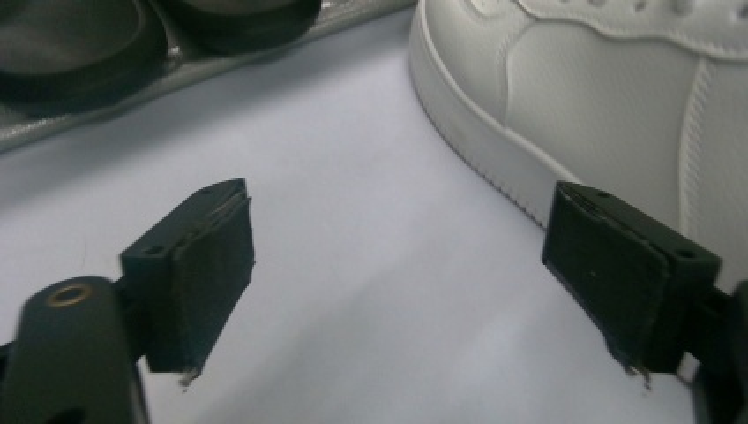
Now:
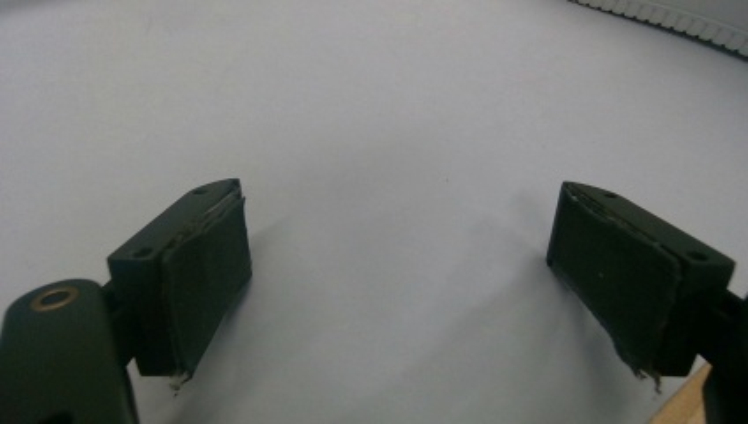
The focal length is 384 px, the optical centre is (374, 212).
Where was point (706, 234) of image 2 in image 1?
out of view
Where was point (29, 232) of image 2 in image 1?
out of view
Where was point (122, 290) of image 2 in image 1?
on the gripper
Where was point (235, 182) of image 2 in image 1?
on the gripper
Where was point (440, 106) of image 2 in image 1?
[382, 346]
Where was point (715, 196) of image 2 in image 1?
out of view
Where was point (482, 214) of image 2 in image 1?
out of view
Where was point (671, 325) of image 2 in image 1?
on the gripper
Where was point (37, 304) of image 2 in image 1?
on the gripper
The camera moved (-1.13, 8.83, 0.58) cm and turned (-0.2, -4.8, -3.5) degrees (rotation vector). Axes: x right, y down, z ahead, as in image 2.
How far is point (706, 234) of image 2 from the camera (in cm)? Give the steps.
Match in image 1: out of view, so can't triangulate
Depth by eye ≈ 10.9 cm
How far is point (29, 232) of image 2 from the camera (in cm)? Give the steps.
Match in image 1: out of view, so can't triangulate
Depth by eye ≈ 10.6 cm
